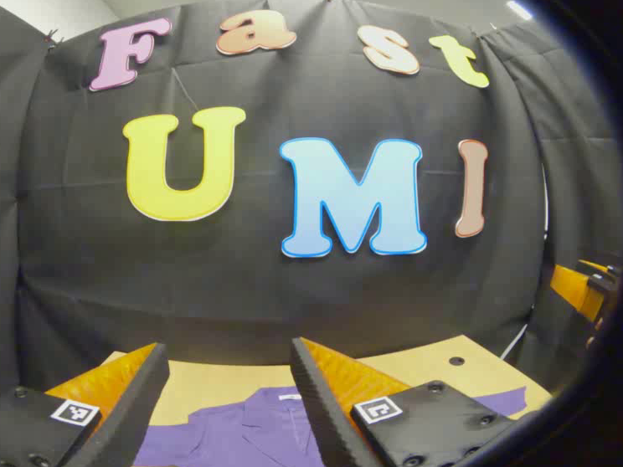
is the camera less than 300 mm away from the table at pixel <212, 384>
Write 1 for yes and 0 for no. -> 0
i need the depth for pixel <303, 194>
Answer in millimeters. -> Around 667 mm.
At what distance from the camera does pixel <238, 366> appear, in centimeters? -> Pixel <238, 366> sits about 66.4 cm away.
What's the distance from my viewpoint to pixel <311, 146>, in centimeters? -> Pixel <311, 146> sits about 66.2 cm away.
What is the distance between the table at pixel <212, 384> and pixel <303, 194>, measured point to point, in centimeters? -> 60.9 cm
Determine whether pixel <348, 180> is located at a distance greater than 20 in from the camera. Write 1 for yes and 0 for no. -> 1
